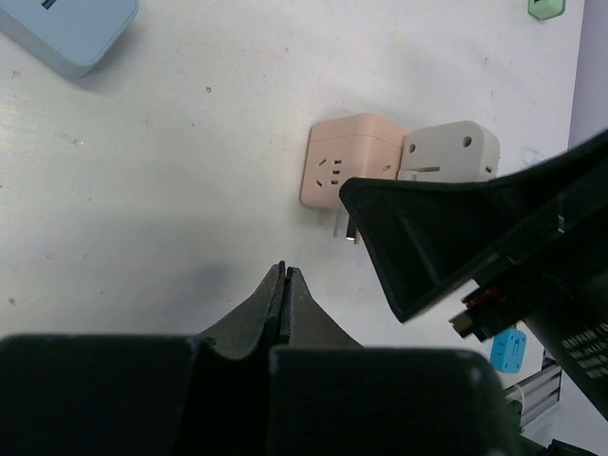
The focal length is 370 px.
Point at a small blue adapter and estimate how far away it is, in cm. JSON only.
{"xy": [68, 33], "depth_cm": 14.5}
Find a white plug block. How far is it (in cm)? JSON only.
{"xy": [459, 151], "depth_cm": 19.3}
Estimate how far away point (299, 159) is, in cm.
25.6
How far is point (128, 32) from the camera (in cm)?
18.3
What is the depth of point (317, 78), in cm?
25.9
